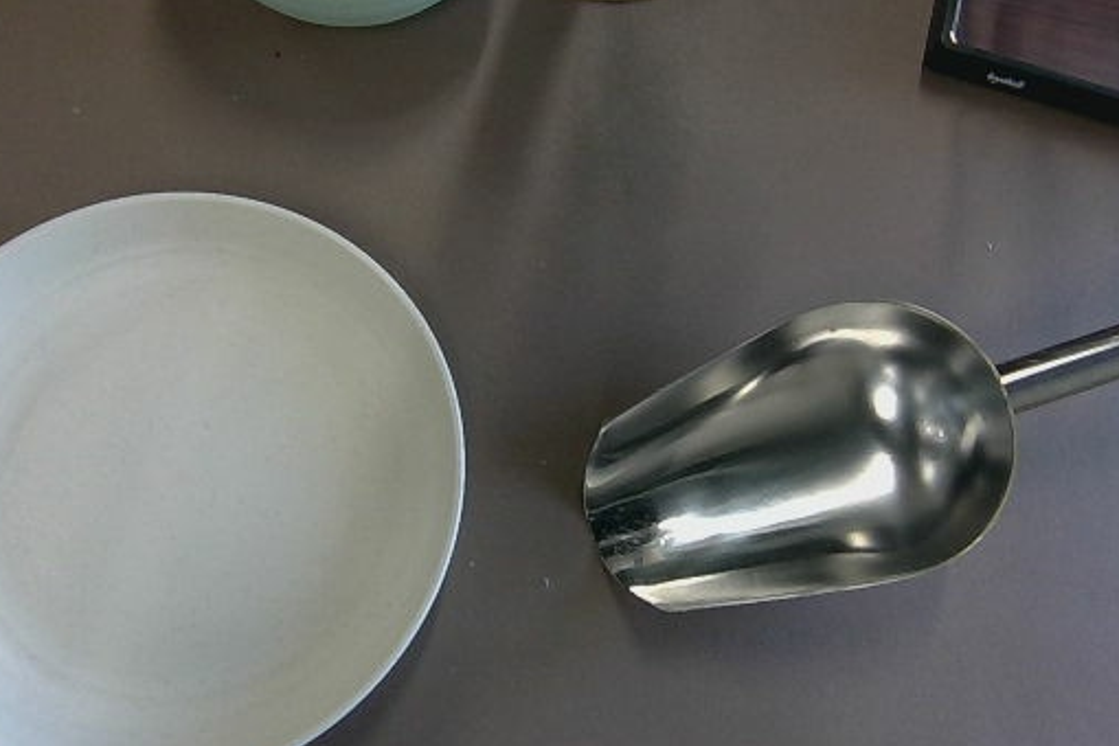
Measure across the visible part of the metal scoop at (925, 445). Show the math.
Real size ≈ 9.0 cm
Opposite edges: (897, 304), (948, 558)
Size in pixels = √((948 − 897)² + (558 − 304)²) = 259 px
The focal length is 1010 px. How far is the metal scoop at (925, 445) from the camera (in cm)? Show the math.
Distance from the camera = focal length × real size ÷ size in pixels = 1010 × 9.0 ÷ 259 = 35.1 cm
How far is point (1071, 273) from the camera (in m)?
0.418
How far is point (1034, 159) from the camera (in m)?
0.432
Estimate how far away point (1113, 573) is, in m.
0.384
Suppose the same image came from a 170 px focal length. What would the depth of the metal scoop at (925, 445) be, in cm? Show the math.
Distance from the camera = focal length × real size ÷ size in pixels = 170 × 9.0 ÷ 259 = 5.9 cm
